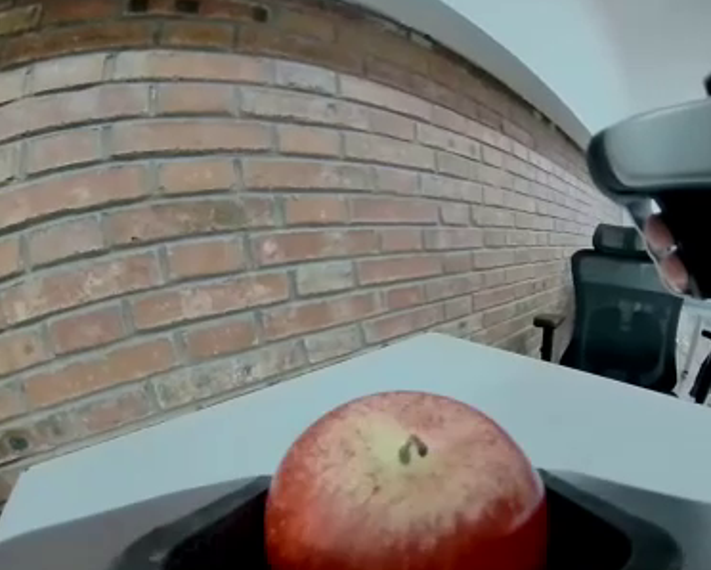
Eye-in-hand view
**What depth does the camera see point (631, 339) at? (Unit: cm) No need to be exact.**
About 82 centimetres.

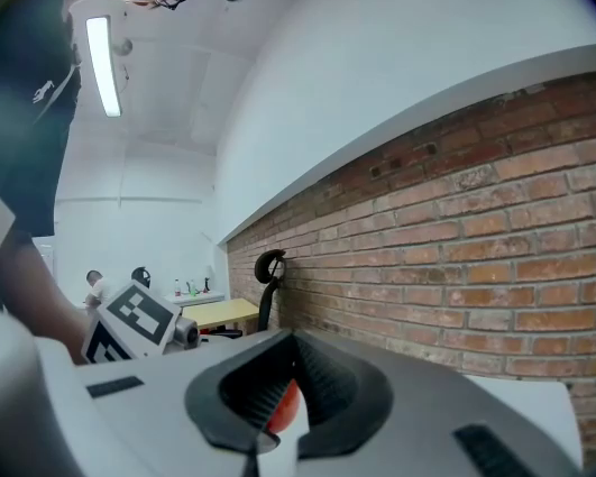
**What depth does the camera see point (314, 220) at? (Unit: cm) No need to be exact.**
About 77 centimetres.

